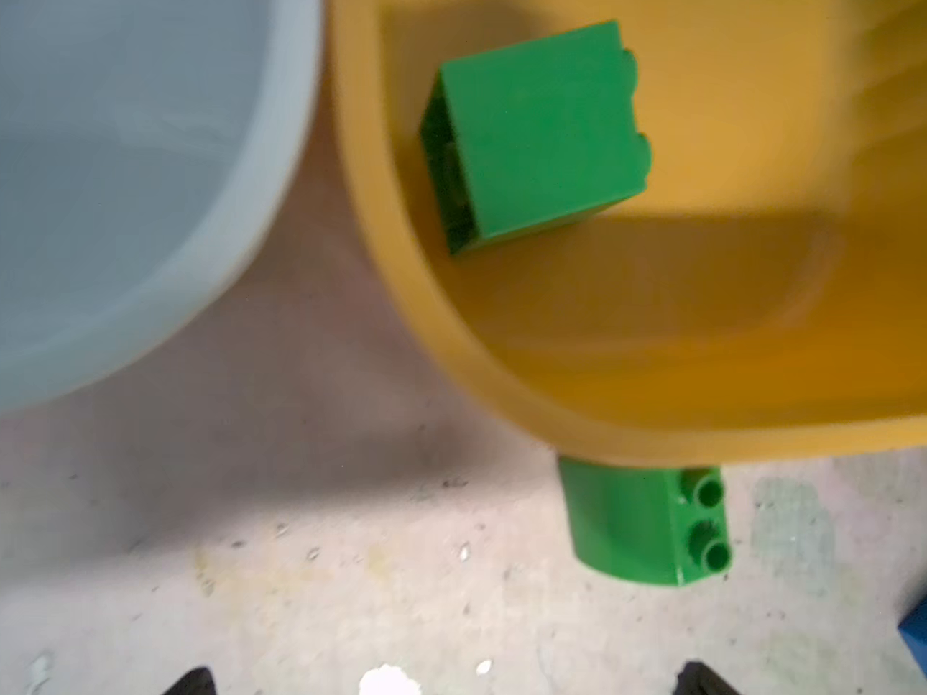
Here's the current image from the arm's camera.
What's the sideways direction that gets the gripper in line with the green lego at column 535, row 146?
right
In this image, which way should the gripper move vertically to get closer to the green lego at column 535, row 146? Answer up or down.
up
